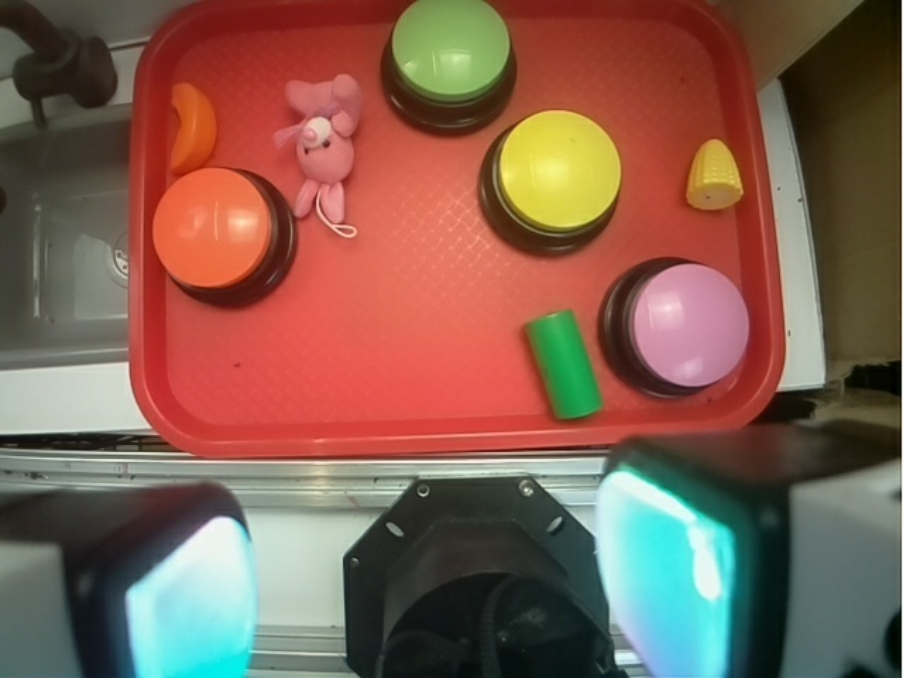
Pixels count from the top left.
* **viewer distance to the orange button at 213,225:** 10 in.
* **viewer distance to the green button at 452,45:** 10 in.
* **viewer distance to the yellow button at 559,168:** 10 in.
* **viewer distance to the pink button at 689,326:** 11 in.
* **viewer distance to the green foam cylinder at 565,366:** 11 in.
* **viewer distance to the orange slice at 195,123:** 11 in.
